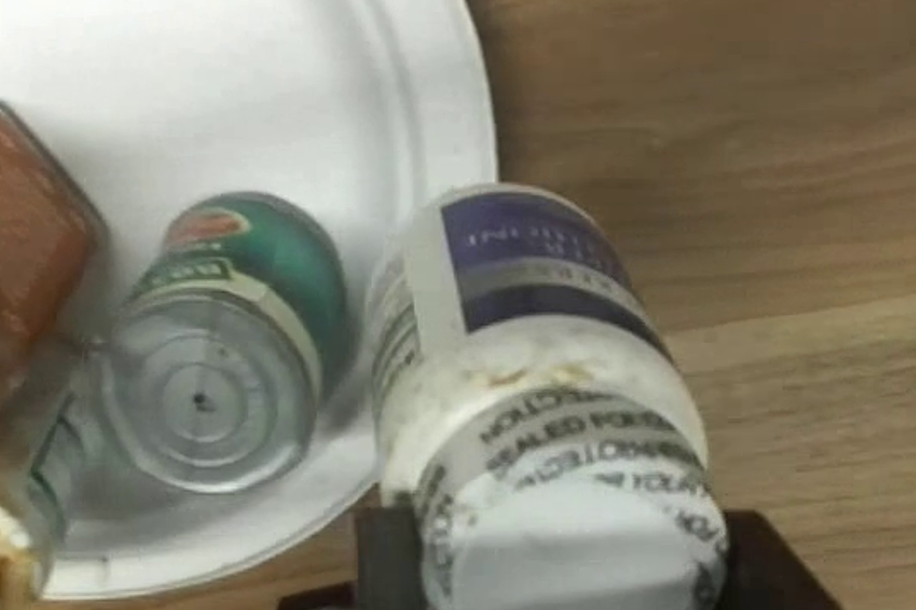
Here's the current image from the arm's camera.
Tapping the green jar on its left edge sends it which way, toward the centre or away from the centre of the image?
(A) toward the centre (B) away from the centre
(A)

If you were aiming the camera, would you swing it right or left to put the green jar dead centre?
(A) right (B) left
(B)

